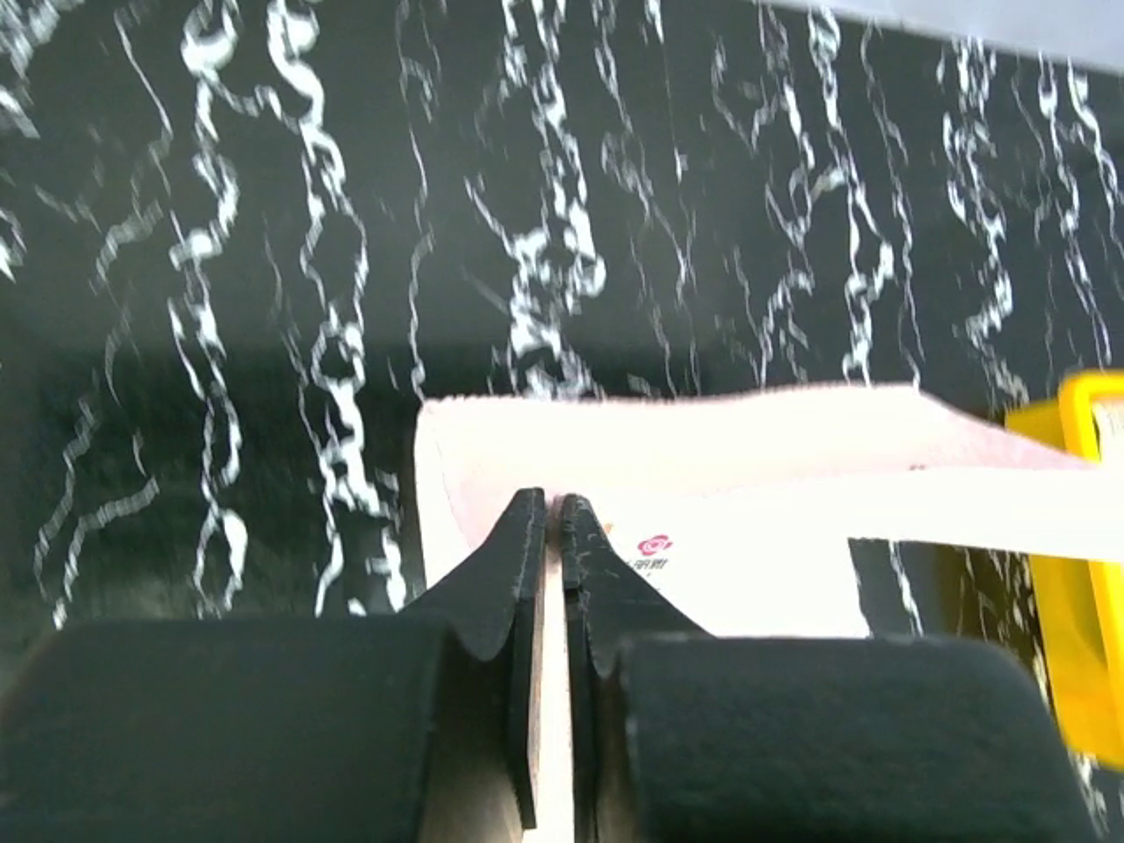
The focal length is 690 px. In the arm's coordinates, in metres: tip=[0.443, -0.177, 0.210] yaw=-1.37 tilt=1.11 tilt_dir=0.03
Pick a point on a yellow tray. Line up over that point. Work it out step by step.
Yellow tray: at (1079, 596)
Going straight down, the gripper lands at: (425, 548)
Offset right in the image ≈ 0.400 m
Offset up in the image ≈ -0.019 m
Image right, in the arm's axes = (cos(yaw), sin(yaw)) = (cos(-1.37), sin(-1.37)) = (0.199, -0.980)
Image up, in the arm's axes = (-sin(yaw), cos(yaw)) = (0.980, 0.199)
Move = offset right × image right + offset up × image up = 0.400 × (0.199, -0.980) + (-0.019) × (0.980, 0.199) = (0.061, -0.396) m
Goal = tip + move = (0.443, -0.177) + (0.061, -0.396) = (0.504, -0.573) m
Length of the move = √(0.061² + (-0.396)²) = 0.401 m
Lined up before the move (within 0.02 m)? 0.401 ≥ 0.02, so no
